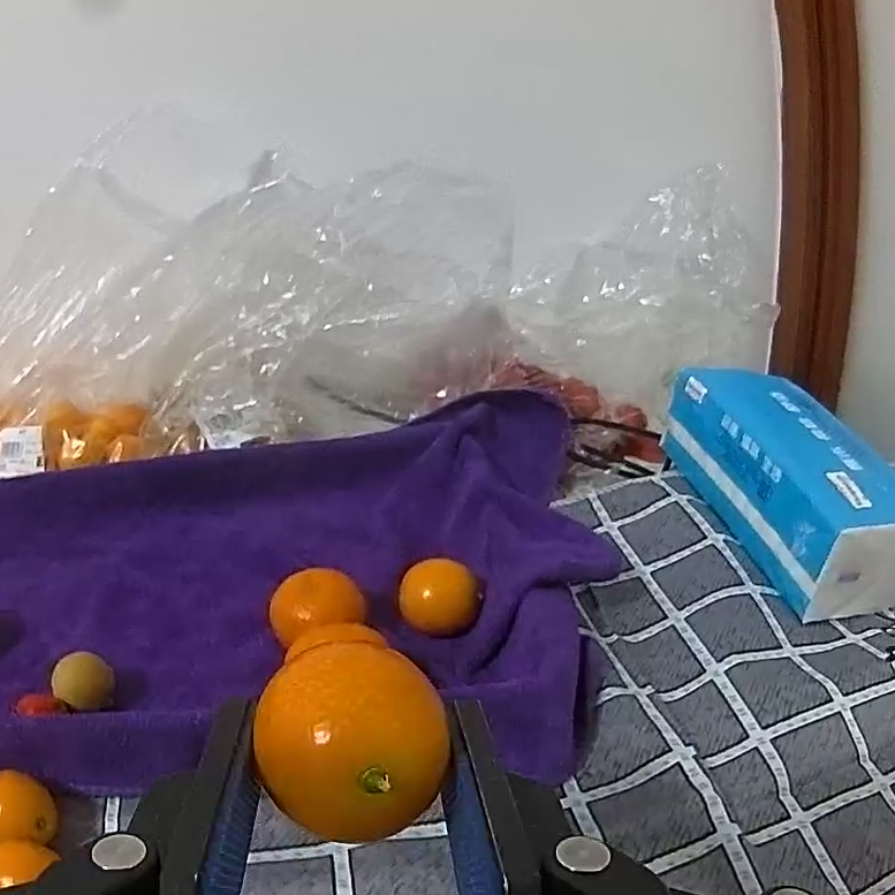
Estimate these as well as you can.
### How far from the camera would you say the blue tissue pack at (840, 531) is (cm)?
24.4

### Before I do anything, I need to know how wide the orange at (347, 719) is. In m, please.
0.029

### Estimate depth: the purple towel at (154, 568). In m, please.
0.366

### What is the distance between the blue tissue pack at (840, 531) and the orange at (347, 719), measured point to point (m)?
0.251

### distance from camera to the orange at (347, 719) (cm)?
9.9

